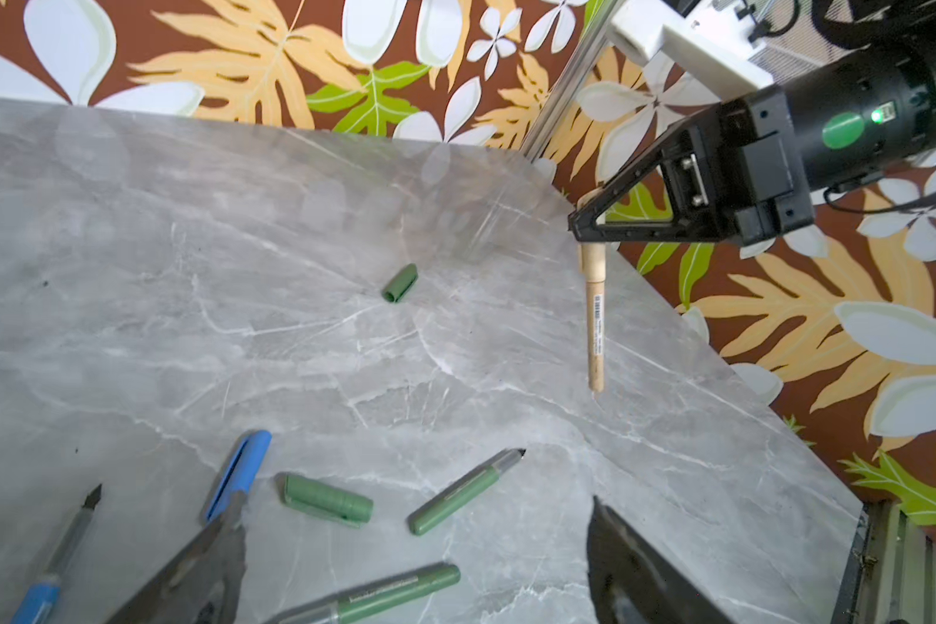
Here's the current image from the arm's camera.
how do i move the hand so it points straight at the blue pen at x=40, y=589, left/right and up/down
A rough figure will do. 17cm to the left, 10cm down
How far apart are the jaw tips and the green pen at x=465, y=490? A rough figure will do. Approx. 21cm
Should you shift left or right to be lined up with the green cap at x=326, y=500? Left
What's the distance to the blue cap at x=243, y=472 from the camera position? A rough figure will do. Approx. 24cm
How far apart sideways are the gripper tips and the blue cap at x=243, y=472, and in what direction? A rough figure will do. 10cm to the left
Forward distance along the tool axis, fingertips to the blue pen at x=40, y=589? A rough figure will do. Approx. 5cm
Tell me whether the jaws would still fall short of the green cap at x=326, y=500 once pushed 6.2cm along their axis. (yes/no) Yes
